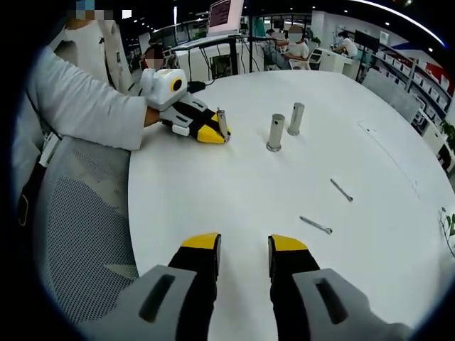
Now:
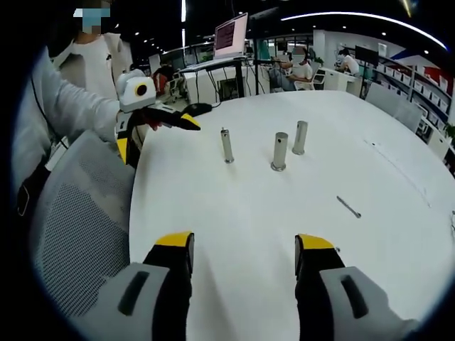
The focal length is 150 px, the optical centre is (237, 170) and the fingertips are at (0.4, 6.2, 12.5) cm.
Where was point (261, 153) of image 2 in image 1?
[257, 132]
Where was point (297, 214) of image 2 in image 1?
[291, 195]
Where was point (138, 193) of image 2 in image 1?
[135, 176]
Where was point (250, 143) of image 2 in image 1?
[246, 123]
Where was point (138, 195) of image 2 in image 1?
[134, 177]
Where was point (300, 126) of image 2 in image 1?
[296, 108]
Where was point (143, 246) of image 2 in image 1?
[143, 230]
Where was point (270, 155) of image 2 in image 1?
[265, 135]
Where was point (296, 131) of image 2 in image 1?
[292, 112]
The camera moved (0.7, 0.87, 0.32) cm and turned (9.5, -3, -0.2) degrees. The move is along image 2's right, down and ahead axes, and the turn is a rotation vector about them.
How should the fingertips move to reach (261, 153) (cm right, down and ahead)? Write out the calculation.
Same point in image 1: (257, 132)
Lens distortion: small
With the camera's turn undone = (257, 132) rotated by (-9.5, 3, 0.2) degrees = (264, 158)
Parallax in y = 158 − 153 = 5 px, too small to triangulate
Estimated depth ≈ 28.7 cm
Right of the camera = (x − centre x) × depth ÷ focal length = (261 − 237) × 28.7 ÷ 150 = 4.6 cm
Down from the camera = (y − centre y) × depth ÷ focal length = (153 − 170) × 28.7 ÷ 150 = -3.3 cm
From the fingertips = (right, down, depth) − fingertips = (4.6, -3.3, 28.7) − (0.4, 6.2, 12.5) = (4.2, -9.5, 16.2) cm
Would the fingertips close on that exact spot? no
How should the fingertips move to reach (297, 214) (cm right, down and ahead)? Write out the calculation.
Same point in image 1: (291, 195)
Lens distortion: small
With the camera's turn undone = (291, 195) rotated by (-9.5, 3, 0.2) degrees = (303, 223)
Parallax in y = 223 − 214 = 9 px, too small to triangulate
Estimated depth ≈ 18.6 cm
Right of the camera ≈ 8.1 cm
Down from the camera ≈ 5.9 cm
From the fingertips = (right, down, depth) − fingertips = (8.1, 5.9, 18.6) − (0.4, 6.2, 12.5) = (7.7, -0.3, 6.1) cm
Would the fingertips close on that exact spot? no
